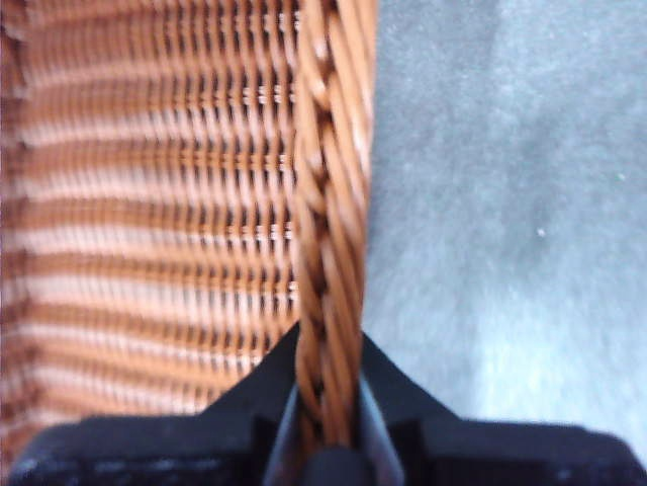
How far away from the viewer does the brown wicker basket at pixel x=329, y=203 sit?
3.5 inches or so.
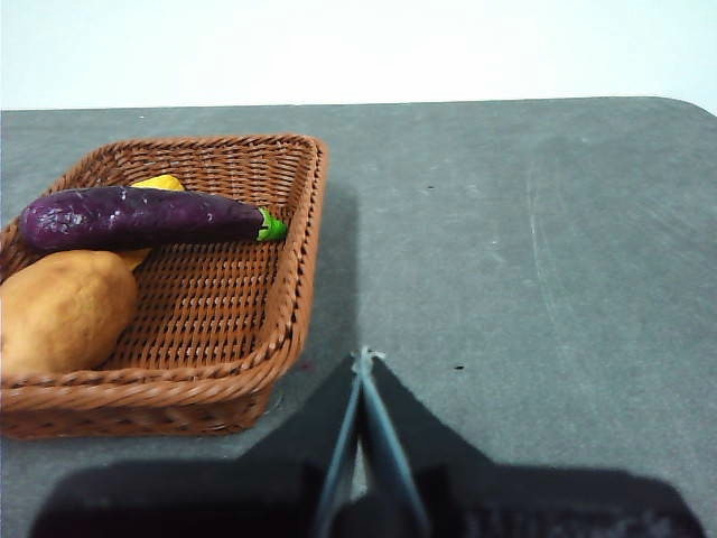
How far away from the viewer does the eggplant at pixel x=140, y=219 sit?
11.8 inches or so.
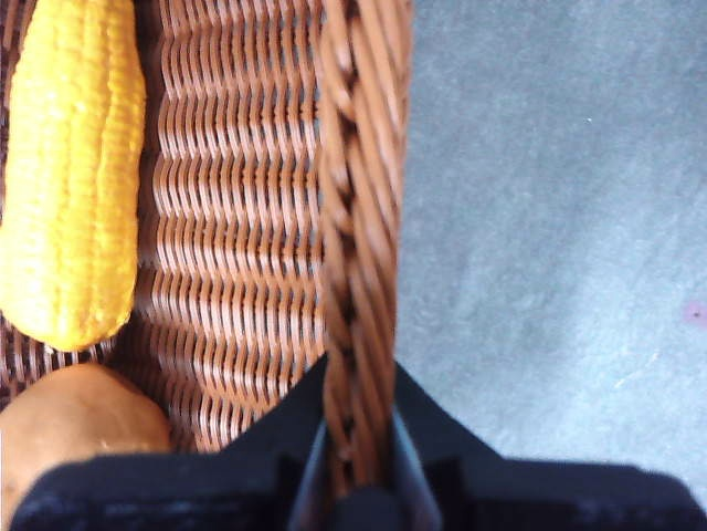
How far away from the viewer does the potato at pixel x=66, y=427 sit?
7.0 inches or so.
